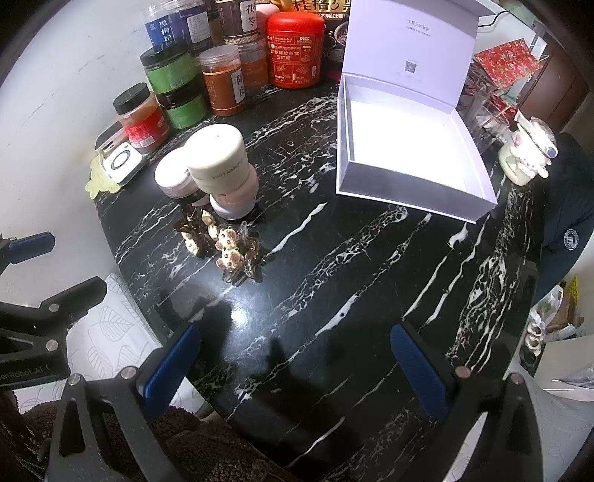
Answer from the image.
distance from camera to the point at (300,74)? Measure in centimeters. The estimated depth of the point at (300,74) from the camera is 30.1 centimeters.
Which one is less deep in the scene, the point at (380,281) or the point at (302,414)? Between the point at (380,281) and the point at (302,414), the one closer to the camera is the point at (302,414).
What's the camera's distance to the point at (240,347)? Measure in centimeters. The scene depth at the point at (240,347) is 20.7 centimeters.
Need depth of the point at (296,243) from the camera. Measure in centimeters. The scene depth at the point at (296,243) is 24.1 centimeters.
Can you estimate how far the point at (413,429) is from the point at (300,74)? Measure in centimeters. Measured in 3D, the distance from the point at (300,74) to the point at (413,429) is 53.7 centimeters.
